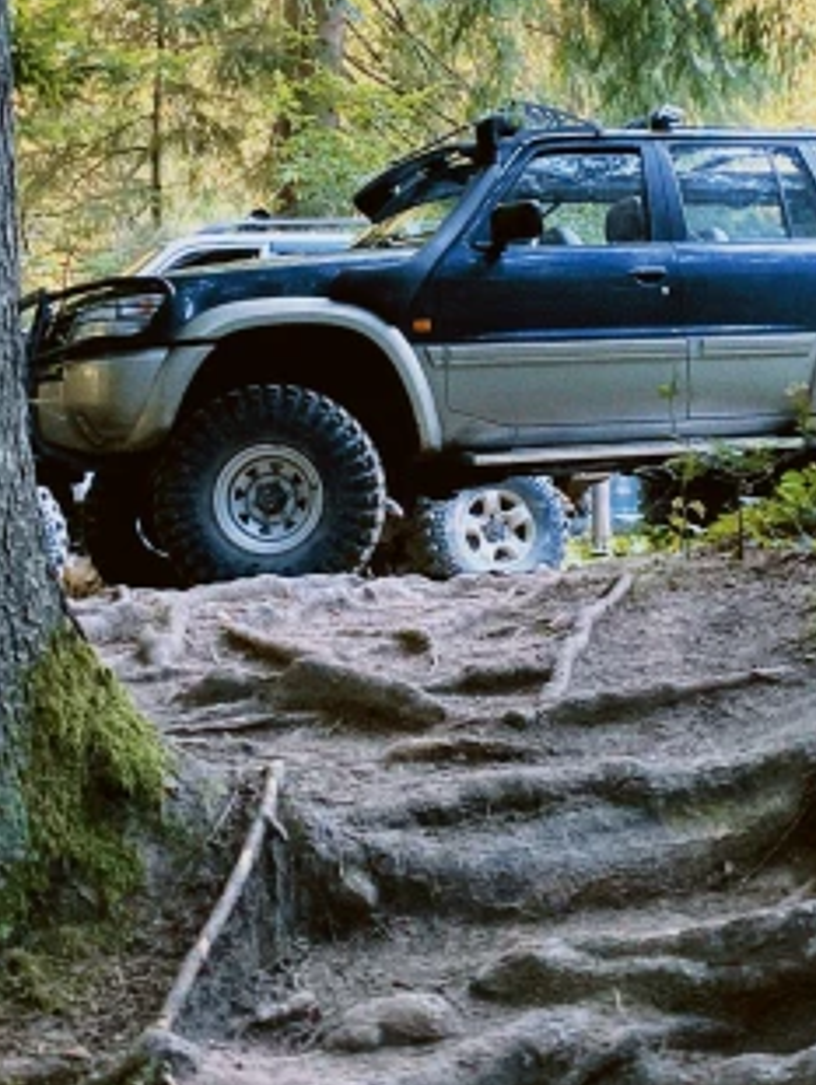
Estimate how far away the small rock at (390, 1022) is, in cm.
378.1
